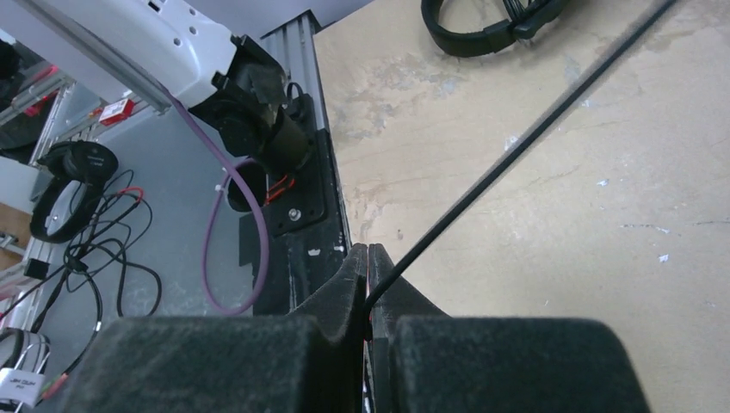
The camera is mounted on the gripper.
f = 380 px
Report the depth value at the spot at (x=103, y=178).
I'd say 60.3cm.
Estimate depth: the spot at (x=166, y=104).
It's about 65.9cm away.
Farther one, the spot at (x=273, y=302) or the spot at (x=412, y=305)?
It would be the spot at (x=273, y=302).
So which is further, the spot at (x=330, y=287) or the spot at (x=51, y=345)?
the spot at (x=51, y=345)
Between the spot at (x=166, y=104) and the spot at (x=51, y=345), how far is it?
That's roughly 41.0cm.
